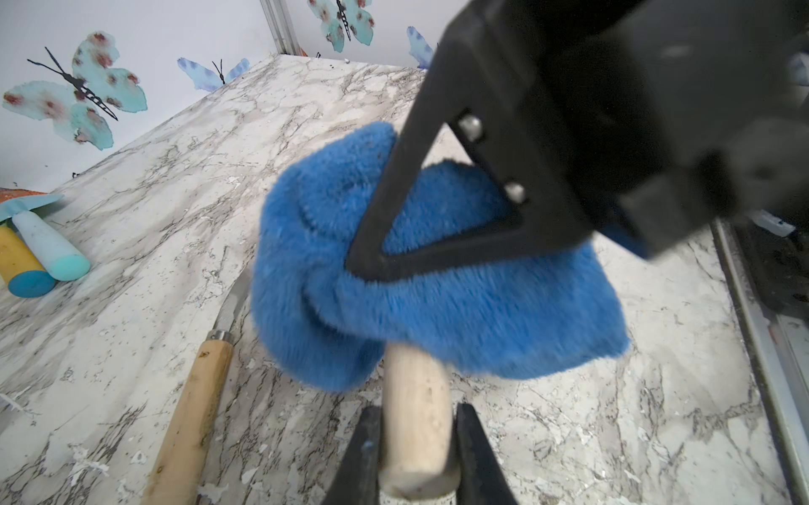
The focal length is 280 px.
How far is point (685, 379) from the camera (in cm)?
18.4
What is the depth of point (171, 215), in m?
0.308
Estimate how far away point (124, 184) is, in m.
0.348
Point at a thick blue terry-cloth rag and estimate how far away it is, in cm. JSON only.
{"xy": [521, 318], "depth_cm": 9.2}
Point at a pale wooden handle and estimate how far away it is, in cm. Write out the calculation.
Position in the image: (172, 485)
Edge pixels: (171, 419), (210, 432)
Apparent size = √((210 - 171)² + (432 - 419)²) = 41 px
Physical size ≈ 2.3 cm
Depth = focal length × physical size / apparent size = 280 × 2.3 / 41 = 15.7 cm
